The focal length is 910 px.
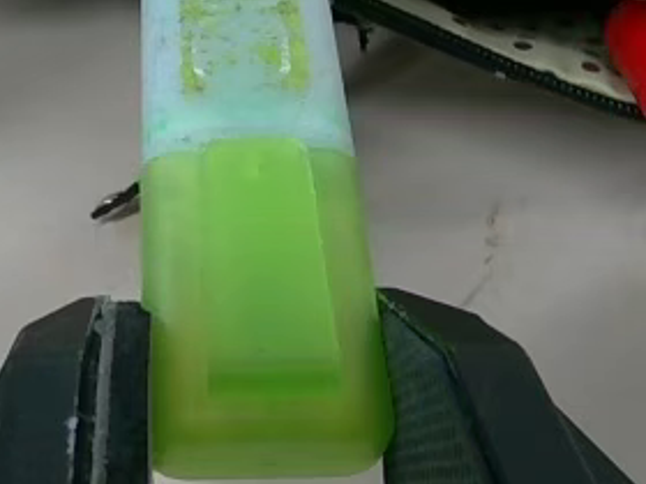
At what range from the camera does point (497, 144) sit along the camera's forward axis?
23.4cm

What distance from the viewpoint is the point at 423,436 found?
3.25 inches

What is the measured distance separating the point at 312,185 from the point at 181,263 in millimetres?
17

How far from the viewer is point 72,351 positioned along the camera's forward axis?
0.075 m

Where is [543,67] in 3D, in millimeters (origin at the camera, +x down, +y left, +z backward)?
(-36, -45, -199)

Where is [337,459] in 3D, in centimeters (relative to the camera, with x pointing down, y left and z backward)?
(2.1, -0.1, -8.8)

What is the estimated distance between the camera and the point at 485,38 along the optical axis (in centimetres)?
20.2

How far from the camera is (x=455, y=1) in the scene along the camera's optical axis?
0.205 meters

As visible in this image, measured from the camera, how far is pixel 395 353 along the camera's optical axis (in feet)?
0.299

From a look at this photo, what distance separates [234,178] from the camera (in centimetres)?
9.8

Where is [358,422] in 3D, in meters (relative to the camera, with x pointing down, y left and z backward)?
(0.017, -0.003, -0.087)

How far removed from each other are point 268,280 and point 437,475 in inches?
1.00

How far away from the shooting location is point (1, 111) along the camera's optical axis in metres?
0.248

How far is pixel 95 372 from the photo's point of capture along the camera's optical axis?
7.4cm
